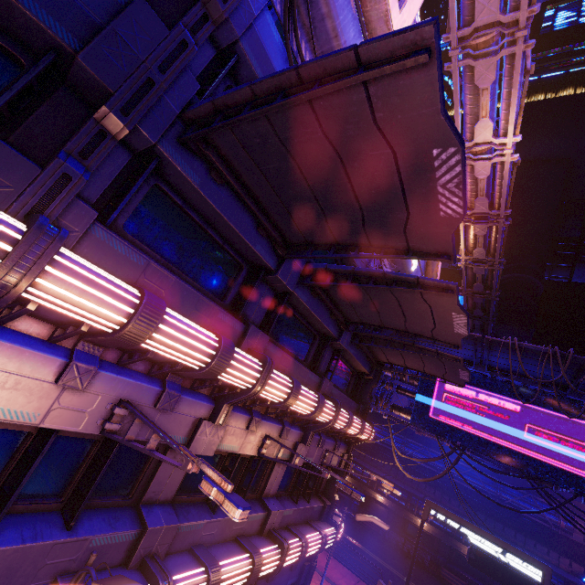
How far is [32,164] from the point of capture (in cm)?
365

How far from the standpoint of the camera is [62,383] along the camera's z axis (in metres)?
4.41

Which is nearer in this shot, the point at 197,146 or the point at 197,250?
the point at 197,146

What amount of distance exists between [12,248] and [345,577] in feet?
88.2

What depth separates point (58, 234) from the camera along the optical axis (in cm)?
348

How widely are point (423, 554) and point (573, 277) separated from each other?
2456 inches

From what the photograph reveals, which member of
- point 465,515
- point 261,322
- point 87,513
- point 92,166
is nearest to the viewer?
point 92,166

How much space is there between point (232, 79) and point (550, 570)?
22.4 meters

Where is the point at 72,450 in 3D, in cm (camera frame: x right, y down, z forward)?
(-408, 293, 543)

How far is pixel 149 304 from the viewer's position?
4.45 metres

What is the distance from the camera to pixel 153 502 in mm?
6652

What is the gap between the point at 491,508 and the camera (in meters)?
31.6

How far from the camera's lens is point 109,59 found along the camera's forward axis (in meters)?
4.11

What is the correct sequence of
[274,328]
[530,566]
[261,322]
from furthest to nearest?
1. [530,566]
2. [274,328]
3. [261,322]

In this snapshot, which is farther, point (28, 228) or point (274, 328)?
point (274, 328)

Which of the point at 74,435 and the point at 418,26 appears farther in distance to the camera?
the point at 74,435

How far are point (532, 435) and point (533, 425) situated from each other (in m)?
0.53

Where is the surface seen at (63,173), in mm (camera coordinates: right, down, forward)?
(-3055, -1591, 3902)

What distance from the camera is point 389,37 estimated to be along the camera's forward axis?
120 inches

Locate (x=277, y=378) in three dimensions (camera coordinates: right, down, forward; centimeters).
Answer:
(-39, 222, 753)

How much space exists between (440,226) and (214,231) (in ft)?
15.7

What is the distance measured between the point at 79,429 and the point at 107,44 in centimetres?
583

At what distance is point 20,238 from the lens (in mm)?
3240
